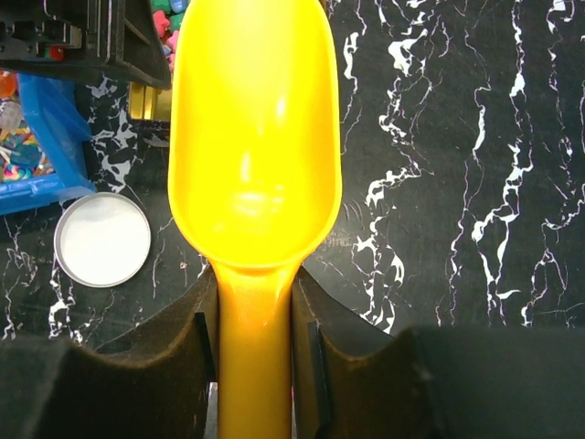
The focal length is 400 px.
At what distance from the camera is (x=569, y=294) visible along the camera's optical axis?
399mm

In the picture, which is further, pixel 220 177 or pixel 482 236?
pixel 482 236

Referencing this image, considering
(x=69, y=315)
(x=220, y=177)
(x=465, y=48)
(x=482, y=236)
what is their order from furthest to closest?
(x=465, y=48) > (x=482, y=236) > (x=69, y=315) > (x=220, y=177)

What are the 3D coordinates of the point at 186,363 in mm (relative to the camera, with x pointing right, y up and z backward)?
(-20, -27, -73)

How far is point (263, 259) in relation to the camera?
120 millimetres

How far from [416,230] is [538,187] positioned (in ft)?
0.445

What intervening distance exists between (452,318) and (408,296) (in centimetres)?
4.7

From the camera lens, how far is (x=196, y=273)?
357mm

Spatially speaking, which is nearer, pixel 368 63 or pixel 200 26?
pixel 200 26

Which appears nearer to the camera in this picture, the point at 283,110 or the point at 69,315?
the point at 283,110

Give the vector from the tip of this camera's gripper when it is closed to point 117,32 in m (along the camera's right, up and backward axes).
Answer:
(-0.074, 0.114, -0.043)

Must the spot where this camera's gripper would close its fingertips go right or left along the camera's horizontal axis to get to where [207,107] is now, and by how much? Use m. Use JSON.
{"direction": "left", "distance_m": 0.018}

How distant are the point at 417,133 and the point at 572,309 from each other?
224 millimetres

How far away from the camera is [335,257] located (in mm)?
376

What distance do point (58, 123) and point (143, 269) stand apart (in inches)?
5.55

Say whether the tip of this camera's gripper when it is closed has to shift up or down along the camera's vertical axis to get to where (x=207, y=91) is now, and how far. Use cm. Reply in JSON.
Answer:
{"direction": "up", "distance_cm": 6.9}

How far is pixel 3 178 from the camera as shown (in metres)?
0.313

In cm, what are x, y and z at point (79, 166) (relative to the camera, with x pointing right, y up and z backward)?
(-18.1, 4.5, -32.4)

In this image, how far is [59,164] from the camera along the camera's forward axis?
0.284 meters

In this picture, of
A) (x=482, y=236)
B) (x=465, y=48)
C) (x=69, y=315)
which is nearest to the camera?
(x=69, y=315)

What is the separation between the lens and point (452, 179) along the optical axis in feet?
1.321

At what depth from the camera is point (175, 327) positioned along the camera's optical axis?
0.277 feet

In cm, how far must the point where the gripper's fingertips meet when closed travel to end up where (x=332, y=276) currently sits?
23.2

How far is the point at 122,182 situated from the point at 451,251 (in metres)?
0.319

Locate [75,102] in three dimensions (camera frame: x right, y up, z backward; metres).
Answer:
(-0.210, 0.113, -0.367)

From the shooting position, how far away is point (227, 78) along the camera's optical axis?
153 mm

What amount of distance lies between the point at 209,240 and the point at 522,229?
0.375 m
